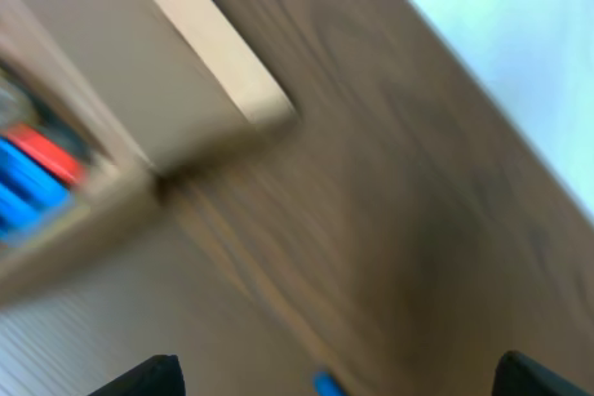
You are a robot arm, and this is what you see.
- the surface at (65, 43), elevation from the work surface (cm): 9
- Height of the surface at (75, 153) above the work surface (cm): 2
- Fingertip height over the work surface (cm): 26
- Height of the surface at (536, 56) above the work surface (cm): 7
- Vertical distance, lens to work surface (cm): 36
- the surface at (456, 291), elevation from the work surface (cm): 0
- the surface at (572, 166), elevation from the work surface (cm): 2
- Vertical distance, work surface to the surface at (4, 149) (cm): 3
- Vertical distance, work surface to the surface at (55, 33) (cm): 9
